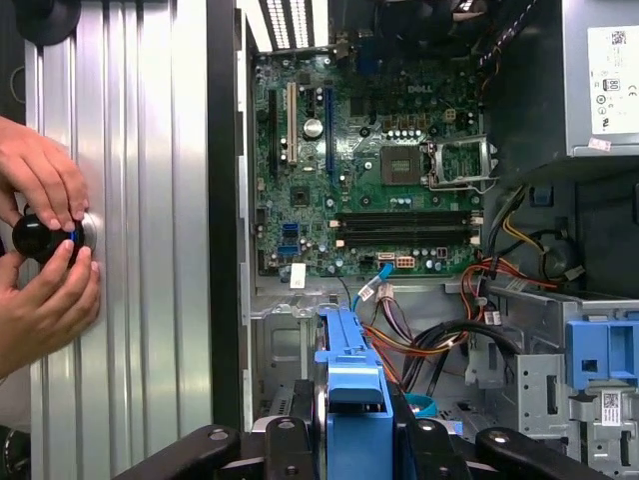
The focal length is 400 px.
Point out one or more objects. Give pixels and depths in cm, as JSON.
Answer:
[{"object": "disk", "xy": [354, 395], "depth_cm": 12.2}]

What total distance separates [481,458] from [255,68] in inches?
16.83

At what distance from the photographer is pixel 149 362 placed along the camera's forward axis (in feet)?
1.483

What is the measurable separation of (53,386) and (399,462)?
1.596 ft

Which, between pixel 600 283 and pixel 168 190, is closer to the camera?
pixel 600 283

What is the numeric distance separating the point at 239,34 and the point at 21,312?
340mm

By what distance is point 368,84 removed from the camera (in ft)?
1.404

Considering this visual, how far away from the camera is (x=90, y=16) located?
456 mm

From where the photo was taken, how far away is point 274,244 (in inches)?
16.86

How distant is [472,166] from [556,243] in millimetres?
126

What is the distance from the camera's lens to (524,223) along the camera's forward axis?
1.414 ft

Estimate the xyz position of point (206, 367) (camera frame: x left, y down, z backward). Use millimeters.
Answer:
(130, 139, -449)

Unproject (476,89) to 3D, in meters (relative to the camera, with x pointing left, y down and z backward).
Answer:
(-0.170, -0.168, -0.424)

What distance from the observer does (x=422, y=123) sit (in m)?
0.420

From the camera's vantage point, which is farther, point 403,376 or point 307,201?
point 307,201

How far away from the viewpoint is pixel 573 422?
0.279 meters

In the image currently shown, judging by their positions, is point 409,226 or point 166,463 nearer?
point 166,463

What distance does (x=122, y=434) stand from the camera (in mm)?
452
